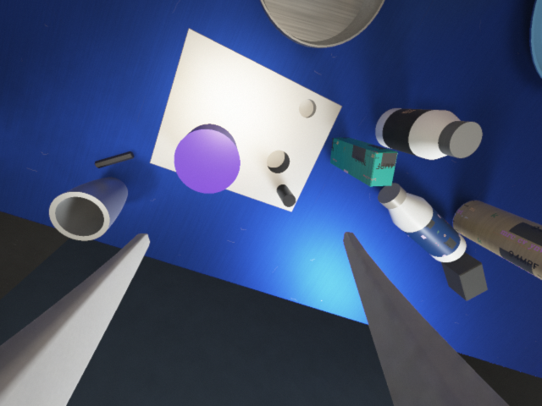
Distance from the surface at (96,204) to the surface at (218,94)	6 in
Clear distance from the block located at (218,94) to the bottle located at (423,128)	3 in
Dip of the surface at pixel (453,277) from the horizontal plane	90°
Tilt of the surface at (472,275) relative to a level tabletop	0°
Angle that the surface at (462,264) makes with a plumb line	0°
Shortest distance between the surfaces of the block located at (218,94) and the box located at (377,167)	1 in
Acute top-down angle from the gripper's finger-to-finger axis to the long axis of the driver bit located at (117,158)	14°
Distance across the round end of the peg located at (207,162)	2 in
